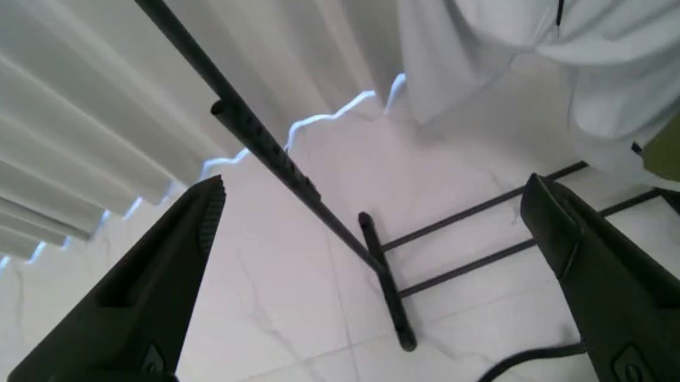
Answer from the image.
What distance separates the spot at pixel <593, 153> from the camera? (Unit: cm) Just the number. 72
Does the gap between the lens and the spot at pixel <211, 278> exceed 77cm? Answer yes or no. yes
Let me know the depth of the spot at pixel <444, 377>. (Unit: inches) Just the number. 36
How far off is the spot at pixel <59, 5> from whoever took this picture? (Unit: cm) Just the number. 94
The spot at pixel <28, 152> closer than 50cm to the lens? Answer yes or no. no
